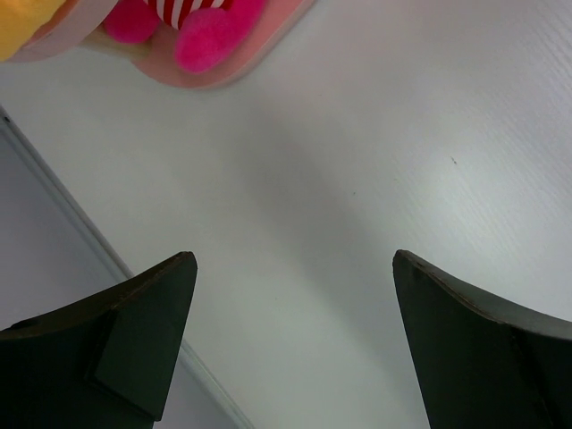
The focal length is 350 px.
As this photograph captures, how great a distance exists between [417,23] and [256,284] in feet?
0.91

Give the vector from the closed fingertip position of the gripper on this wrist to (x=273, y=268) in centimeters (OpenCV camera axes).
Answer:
(-1.9, 3.5, 20.8)

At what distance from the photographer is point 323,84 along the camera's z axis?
0.30 m

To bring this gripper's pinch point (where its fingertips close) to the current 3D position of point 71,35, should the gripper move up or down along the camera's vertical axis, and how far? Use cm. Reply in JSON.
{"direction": "up", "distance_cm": 9.7}

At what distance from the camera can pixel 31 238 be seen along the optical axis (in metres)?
0.42

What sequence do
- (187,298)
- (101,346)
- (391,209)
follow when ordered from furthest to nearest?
1. (391,209)
2. (187,298)
3. (101,346)

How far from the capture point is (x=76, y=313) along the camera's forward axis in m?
0.08

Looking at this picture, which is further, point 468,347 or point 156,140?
point 156,140

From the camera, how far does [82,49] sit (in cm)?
36.4

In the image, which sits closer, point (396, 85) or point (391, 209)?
point (396, 85)

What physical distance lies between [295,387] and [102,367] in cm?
34.7

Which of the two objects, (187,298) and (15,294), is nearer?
(187,298)

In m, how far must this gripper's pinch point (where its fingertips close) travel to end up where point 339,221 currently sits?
0.18

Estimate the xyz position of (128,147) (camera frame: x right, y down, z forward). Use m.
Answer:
(-0.176, -0.074, 0.376)

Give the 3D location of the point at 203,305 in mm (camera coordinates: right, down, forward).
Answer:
(-99, 102, 396)

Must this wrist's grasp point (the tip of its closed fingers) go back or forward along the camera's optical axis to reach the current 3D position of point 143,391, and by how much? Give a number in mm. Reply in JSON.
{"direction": "back", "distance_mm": 49}

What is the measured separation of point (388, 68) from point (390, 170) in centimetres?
8.3

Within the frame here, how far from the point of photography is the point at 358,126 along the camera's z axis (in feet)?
0.98

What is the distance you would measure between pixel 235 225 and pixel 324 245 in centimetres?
9.4

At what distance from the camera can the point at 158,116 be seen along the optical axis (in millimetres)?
356

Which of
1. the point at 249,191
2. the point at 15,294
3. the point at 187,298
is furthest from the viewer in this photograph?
the point at 15,294

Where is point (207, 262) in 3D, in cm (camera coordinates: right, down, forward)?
(-9.0, 5.1, 38.0)

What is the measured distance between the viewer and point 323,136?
1.019 feet

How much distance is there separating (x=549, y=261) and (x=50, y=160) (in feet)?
1.73

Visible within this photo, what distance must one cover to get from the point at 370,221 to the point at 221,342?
0.23 metres

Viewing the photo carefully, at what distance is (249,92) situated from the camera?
0.32 metres

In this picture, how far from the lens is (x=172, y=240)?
0.39 m
